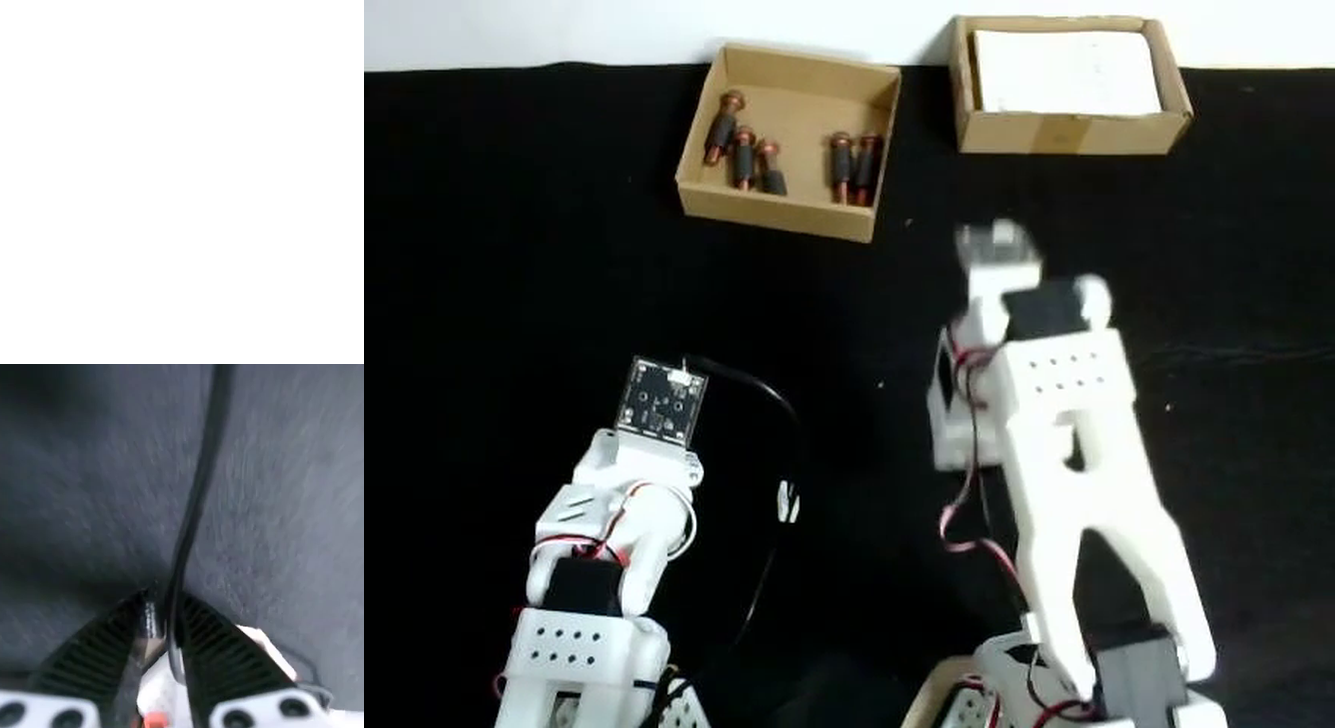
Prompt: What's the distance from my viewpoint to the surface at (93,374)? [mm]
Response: Approx. 177 mm.

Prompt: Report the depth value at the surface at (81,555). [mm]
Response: Approx. 220 mm.

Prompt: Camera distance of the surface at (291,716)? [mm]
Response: Approx. 76 mm.

